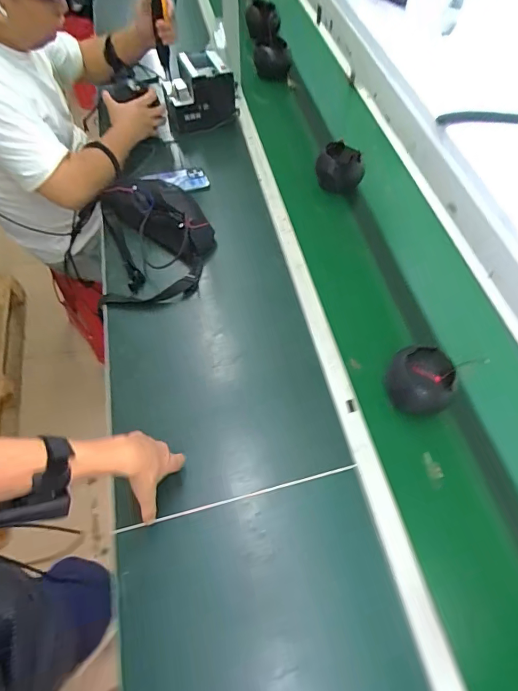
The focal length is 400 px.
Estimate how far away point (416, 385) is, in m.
0.714
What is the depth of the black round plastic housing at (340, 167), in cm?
108.9
